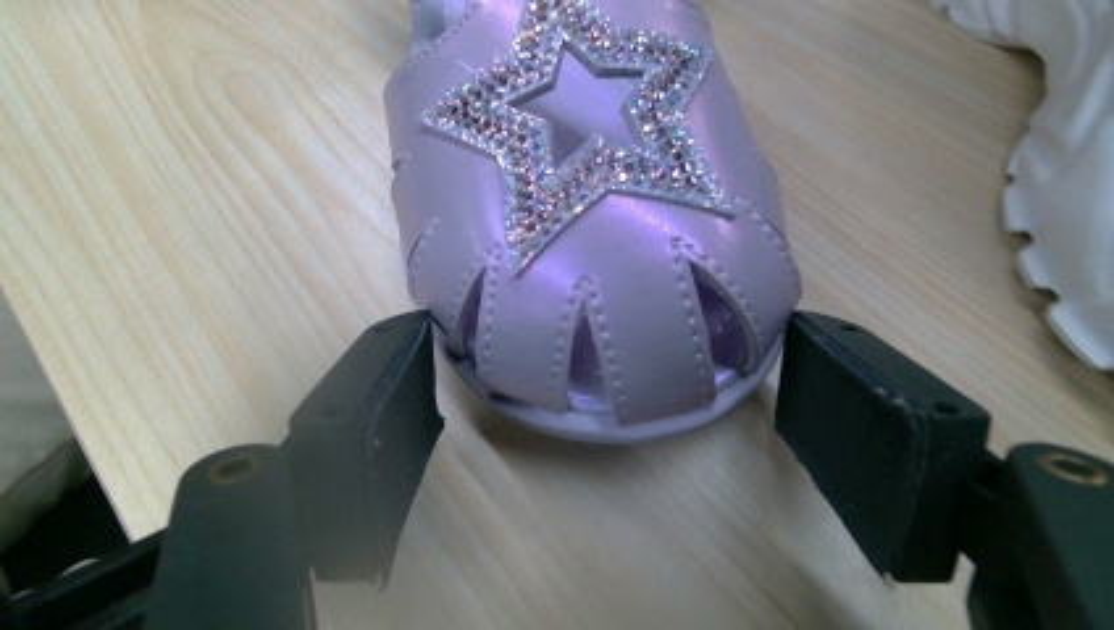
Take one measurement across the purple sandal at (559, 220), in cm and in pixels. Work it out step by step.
True span ≈ 5.5 cm
Edges: (400, 220), (781, 220)
Apparent span = 781 - 400 = 381 px
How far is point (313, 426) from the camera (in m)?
0.064
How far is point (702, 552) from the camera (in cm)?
10.2
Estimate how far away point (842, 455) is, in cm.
7.6
